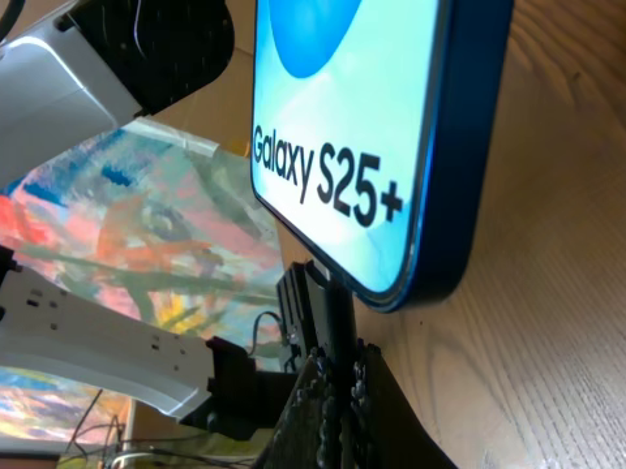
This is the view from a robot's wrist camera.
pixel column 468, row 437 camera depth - 33.1 cm.
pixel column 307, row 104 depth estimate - 7.2 cm.
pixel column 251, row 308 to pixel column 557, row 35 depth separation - 97.0 cm.
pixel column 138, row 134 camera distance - 86.5 cm.
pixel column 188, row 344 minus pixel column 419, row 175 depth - 37.3 cm.
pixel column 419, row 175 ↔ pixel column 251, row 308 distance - 130.7 cm.
